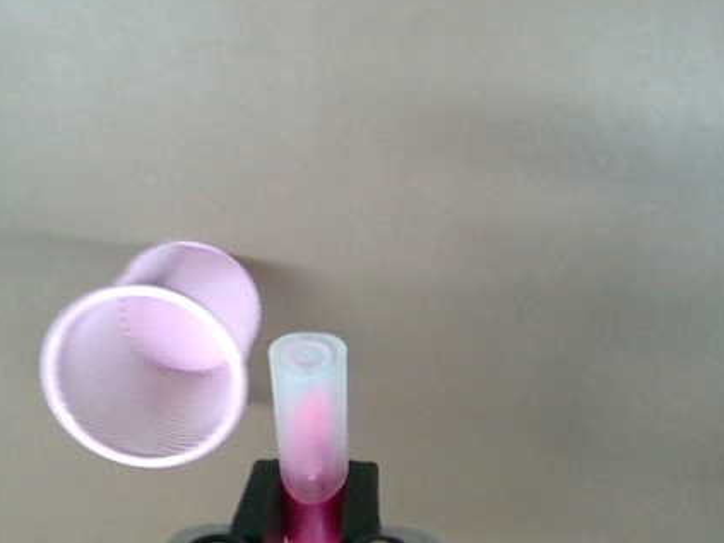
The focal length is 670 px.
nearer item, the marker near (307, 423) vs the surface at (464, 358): The marker near (307, 423)
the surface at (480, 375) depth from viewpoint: 0.406 metres
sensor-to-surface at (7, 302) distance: 0.383 metres
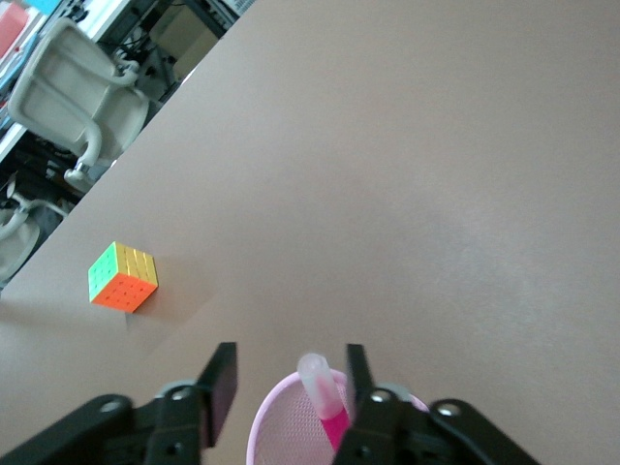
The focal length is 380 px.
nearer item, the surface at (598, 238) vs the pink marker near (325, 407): The pink marker near (325, 407)
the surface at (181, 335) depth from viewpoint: 0.433 metres
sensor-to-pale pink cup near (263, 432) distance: 0.219 metres
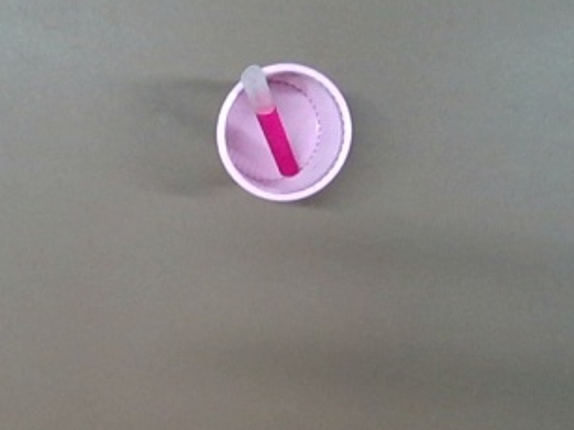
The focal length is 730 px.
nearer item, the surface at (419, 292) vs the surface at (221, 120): The surface at (221, 120)
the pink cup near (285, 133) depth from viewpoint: 0.536 metres
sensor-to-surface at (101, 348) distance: 0.592 metres
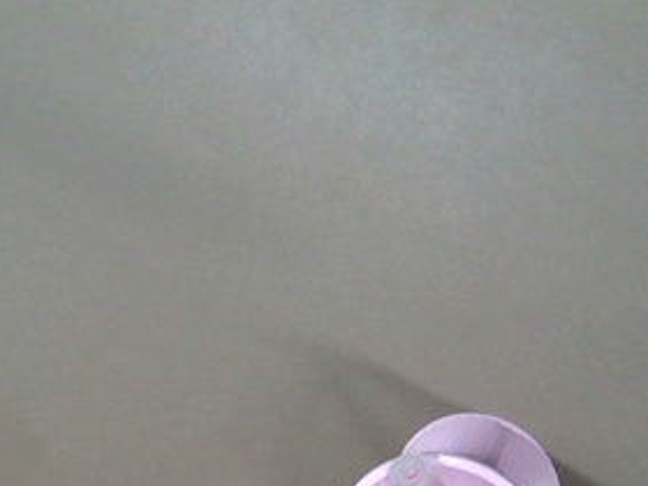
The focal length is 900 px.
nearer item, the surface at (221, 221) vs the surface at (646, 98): The surface at (646, 98)
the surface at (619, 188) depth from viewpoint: 0.415 metres
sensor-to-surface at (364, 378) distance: 0.454 metres
